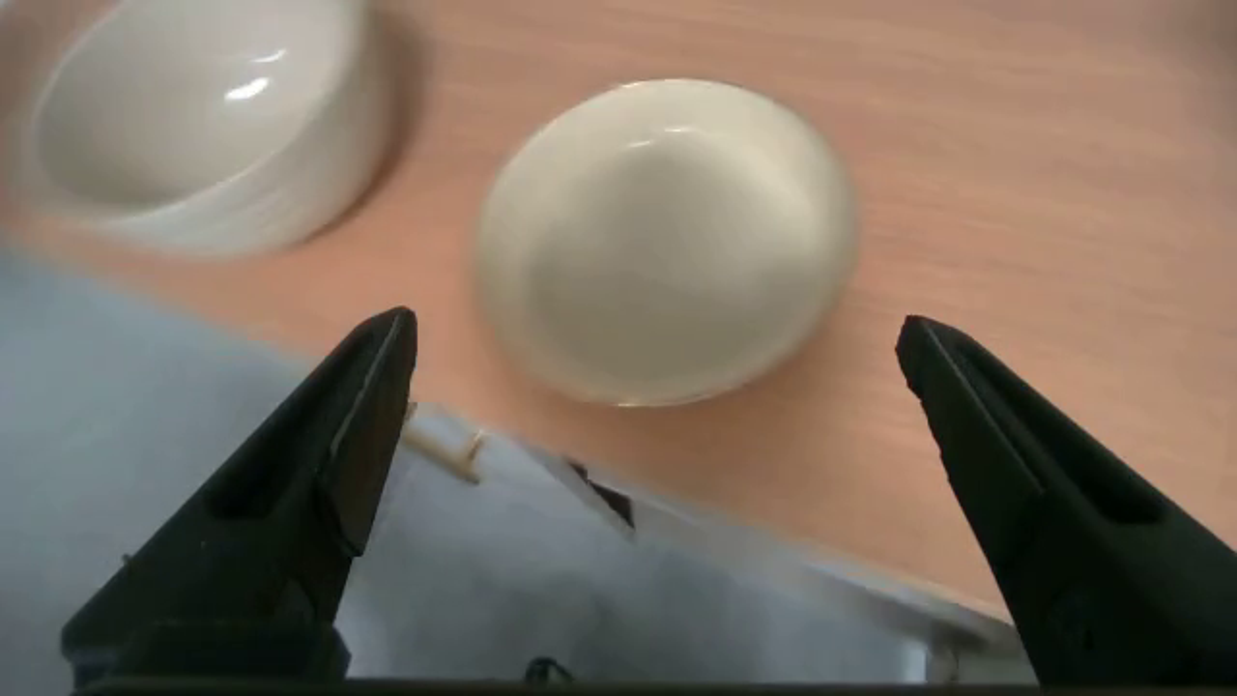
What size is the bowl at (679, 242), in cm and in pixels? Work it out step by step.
Physical span ≈ 14.3 cm
Edge pixels: (478, 242), (855, 242)
Span in pixels = 855 - 478 = 377 px
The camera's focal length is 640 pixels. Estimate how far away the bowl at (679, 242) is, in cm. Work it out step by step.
Depth = focal length · physical span / span in pixels = 640 · 14.3 / 377 = 24.3 cm
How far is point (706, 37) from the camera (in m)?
0.275
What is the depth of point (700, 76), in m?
0.267
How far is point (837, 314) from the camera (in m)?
0.214
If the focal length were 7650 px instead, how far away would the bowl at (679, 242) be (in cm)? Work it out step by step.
Depth = focal length · physical span / span in pixels = 7650 · 14.3 / 377 = 290.2 cm
